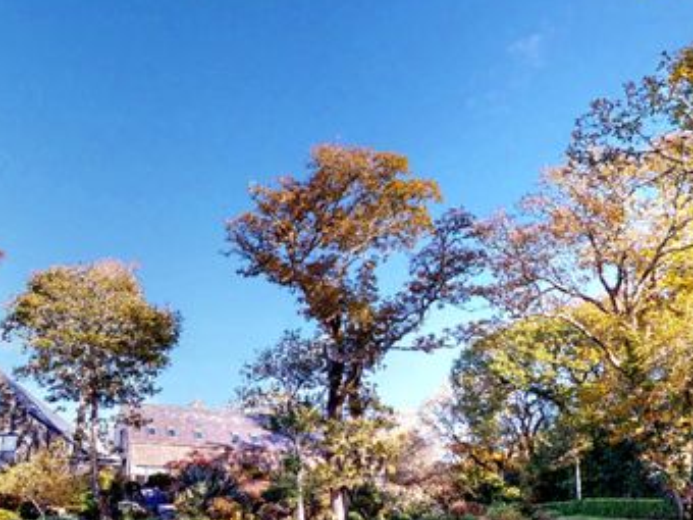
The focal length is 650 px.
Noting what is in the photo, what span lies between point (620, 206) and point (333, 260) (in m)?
8.73

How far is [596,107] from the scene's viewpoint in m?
15.6

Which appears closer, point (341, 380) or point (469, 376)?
point (341, 380)

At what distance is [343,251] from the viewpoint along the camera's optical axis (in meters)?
20.1

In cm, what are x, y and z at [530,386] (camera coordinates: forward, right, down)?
(3326, 827, 615)

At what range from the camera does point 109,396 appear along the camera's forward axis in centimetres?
2613

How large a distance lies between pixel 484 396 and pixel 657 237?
48.3ft

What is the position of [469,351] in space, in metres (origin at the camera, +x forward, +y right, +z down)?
(36.73, 6.07, 5.04)

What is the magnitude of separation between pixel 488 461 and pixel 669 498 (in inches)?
415

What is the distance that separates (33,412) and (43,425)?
0.89 m

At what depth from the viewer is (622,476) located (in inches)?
1262

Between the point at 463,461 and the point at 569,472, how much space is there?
713 centimetres

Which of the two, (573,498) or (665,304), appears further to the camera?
(573,498)

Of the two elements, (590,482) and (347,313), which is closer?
(347,313)

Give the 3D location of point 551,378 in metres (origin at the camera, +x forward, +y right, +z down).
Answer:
(29.75, 8.19, 5.12)

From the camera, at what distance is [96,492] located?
897 inches

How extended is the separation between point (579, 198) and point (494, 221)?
2.49 metres

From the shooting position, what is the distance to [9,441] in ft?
105

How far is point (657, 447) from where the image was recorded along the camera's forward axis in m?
19.5

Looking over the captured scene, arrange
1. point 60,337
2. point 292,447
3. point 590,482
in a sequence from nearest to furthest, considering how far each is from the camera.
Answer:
point 292,447
point 60,337
point 590,482

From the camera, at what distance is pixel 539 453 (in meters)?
33.4

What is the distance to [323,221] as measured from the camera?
65.8 feet

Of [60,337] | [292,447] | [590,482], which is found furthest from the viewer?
[590,482]
